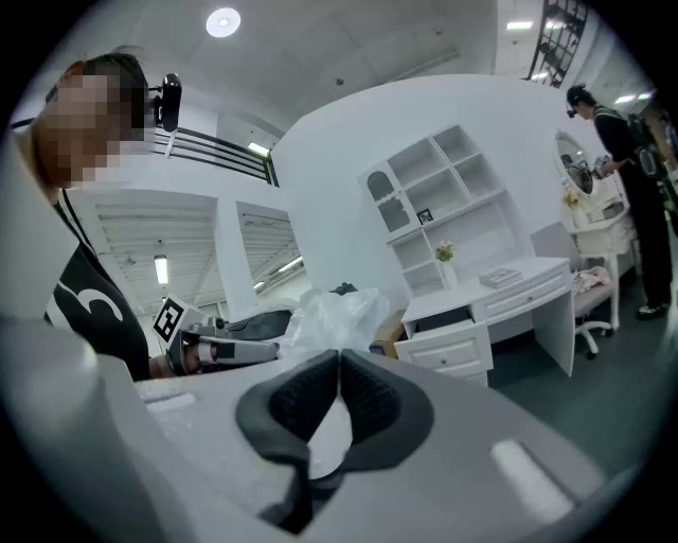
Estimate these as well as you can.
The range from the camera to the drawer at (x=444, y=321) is 1.04 metres.
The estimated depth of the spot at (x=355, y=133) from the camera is 1.56 metres.
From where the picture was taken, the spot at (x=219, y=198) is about 1.44 metres away.
